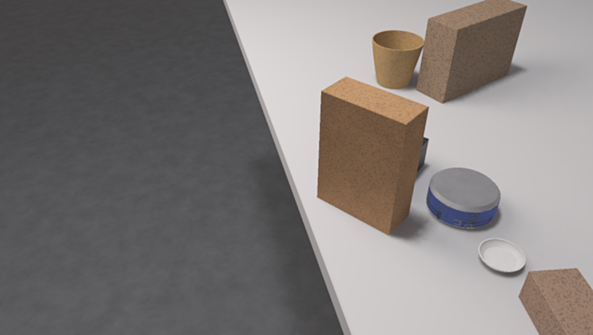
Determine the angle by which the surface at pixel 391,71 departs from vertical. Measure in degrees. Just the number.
12
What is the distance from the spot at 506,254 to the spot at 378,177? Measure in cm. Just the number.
17.1
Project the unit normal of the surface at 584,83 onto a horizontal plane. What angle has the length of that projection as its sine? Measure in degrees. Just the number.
0
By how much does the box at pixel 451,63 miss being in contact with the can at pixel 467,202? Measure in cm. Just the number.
22.3
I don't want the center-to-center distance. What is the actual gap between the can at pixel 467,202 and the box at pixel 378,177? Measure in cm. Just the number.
2.7
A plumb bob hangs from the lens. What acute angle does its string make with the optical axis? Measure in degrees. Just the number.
53
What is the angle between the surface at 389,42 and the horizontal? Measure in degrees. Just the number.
80
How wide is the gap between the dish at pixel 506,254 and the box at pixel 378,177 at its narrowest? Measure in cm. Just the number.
9.0
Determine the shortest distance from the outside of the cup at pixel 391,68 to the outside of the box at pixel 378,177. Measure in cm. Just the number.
26.7
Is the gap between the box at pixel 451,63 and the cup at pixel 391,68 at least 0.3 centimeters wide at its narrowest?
yes
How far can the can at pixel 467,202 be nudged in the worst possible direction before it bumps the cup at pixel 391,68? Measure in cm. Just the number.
26.1
